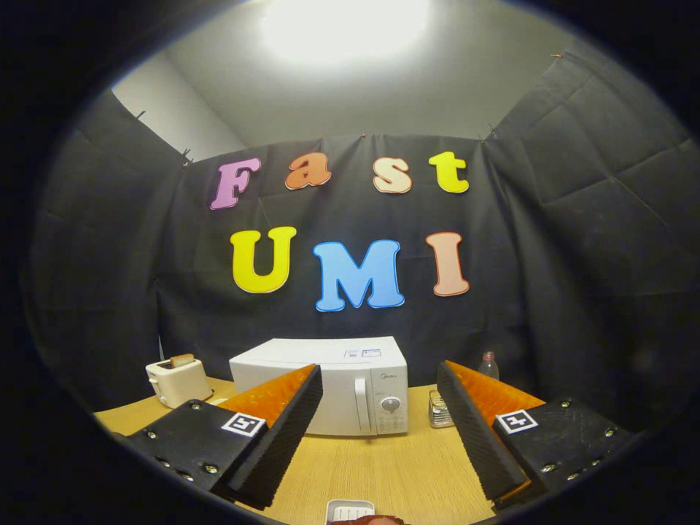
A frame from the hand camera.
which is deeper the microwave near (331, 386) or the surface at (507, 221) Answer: The surface at (507, 221).
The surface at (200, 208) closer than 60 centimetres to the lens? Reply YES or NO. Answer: NO.
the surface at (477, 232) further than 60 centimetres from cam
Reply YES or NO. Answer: YES.
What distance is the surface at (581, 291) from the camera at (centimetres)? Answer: About 43.8 centimetres.
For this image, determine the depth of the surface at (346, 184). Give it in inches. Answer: About 40.8 inches.
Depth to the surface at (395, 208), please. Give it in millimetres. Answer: About 990 millimetres.
